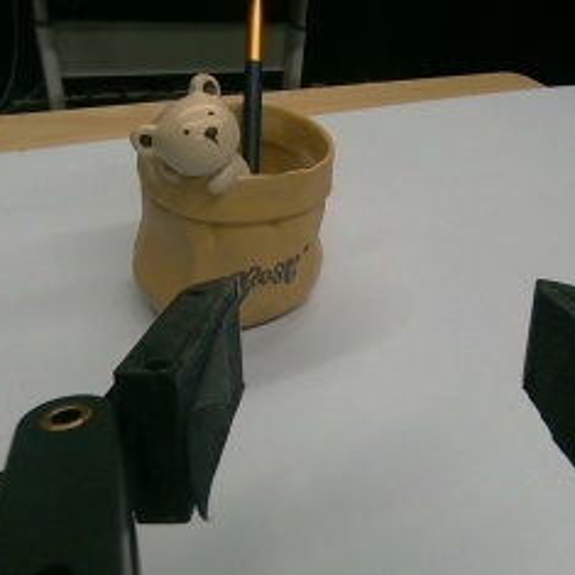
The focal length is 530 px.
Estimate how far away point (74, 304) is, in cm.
23.8
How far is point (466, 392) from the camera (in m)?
0.234
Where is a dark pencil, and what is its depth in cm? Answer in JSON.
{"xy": [255, 148], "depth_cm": 22.9}
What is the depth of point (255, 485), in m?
0.185
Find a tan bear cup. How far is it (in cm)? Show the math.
Position in the image: (231, 223)
Opposite edges: (143, 191), (320, 213)
Apparent size = sqrt((320 - 143)^2 + (213 - 191)^2) = 178 px
Actual size: about 7.0 cm
Distance from the camera = focal length * actual size / apparent size = 530 * 7.0 / 178 = 20.8 cm
